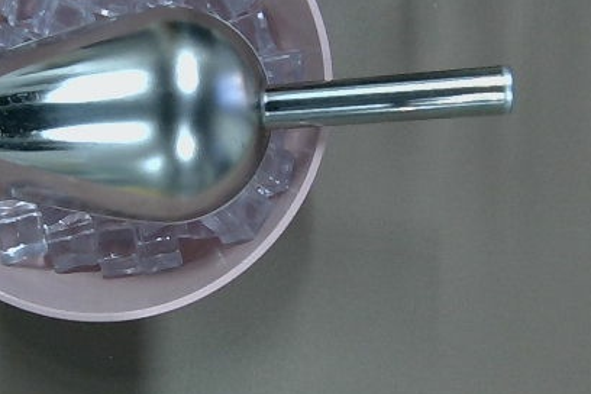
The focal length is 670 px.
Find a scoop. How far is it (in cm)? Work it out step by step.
Location: (138, 118)
Edge pixels: (198, 12), (244, 186)
Size in pixels = sqrt((244 - 198)^2 + (186 - 12)^2) = 180 px
Actual size: about 7.5 cm
Depth = focal length * actual size / size in pixels = 670 * 7.5 / 180 = 27.9 cm
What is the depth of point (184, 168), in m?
0.28
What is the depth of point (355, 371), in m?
0.37
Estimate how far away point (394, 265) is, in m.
0.37
